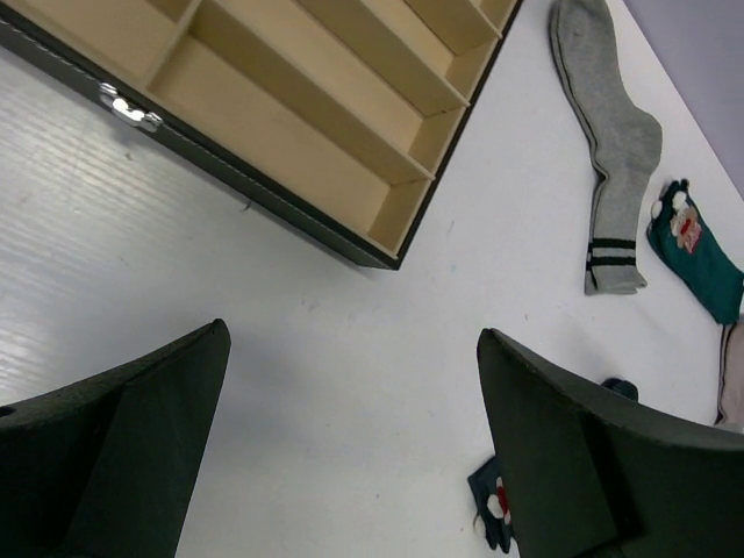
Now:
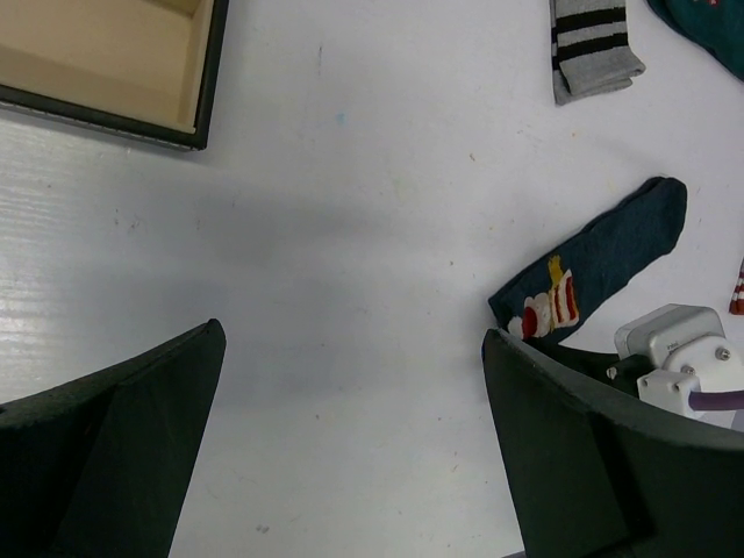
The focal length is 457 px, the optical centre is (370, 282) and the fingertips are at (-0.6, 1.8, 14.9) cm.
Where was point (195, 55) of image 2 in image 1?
[405, 213]
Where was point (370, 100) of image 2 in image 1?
[472, 261]
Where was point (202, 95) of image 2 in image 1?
[407, 238]
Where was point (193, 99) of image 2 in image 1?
[401, 239]
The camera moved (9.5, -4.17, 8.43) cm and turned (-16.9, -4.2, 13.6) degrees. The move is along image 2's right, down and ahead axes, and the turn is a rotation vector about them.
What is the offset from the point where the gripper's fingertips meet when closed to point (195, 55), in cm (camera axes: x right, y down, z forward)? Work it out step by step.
In image 1: (405, 213)
Lens distortion: small
Without the rotation = (405, 213) rotated by (16.9, 4.2, -13.6) degrees = (408, 53)
Parallax in x = 408 - 195 = 213 px
Pixels from centre = 408 - 370 = 38 px
Depth = (focal length · move right - pixels from centre · move ahead) / parallax = (457 · 9.5 - 38 · 8.43) / 213 = (4341.5 - 320.34) / 213 = 4021.16 / 213 = 18.9 cm
Right of the camera = (x - centre x) · depth / focal length = (195 - 370) · 18.9 / 457 = -7.2 cm
Down from the camera = (y - centre y) · depth / focal length = (55 - 282) · 18.9 / 457 = -9.4 cm
Offset = (right, down, depth) - fingertips = (-7.2, -9.4, 18.9) - (-0.6, 1.8, 14.9) = (-6.6, -11.2, 4.0) cm
Would the fingertips close on that exact spot? no
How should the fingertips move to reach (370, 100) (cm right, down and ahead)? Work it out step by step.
In image 1: (472, 261)
Lens distortion: small
Without the rotation = (472, 261) rotated by (16.9, 4.2, -13.6) degrees = (491, 89)
Parallax in x = 491 - 370 = 121 px
Pixels from centre = 491 - 370 = 121 px
Depth = (focal length · move right - pixels from centre · move ahead) / parallax = (457 · 9.5 - 121 · 8.43) / 121 = (4341.5 - 1020.03) / 121 = 3321.47 / 121 = 27.5 cm
Right of the camera = (x - centre x) · depth / focal length = (370 - 370) · 27.5 / 457 = 0.0 cm
Down from the camera = (y - centre y) · depth / focal length = (100 - 282) · 27.5 / 457 = -11.0 cm
Offset = (right, down, depth) - fingertips = (0.0, -11.0, 27.5) - (-0.6, 1.8, 14.9) = (0.6, -12.8, 12.6) cm
Would the fingertips close on that exact spot? no
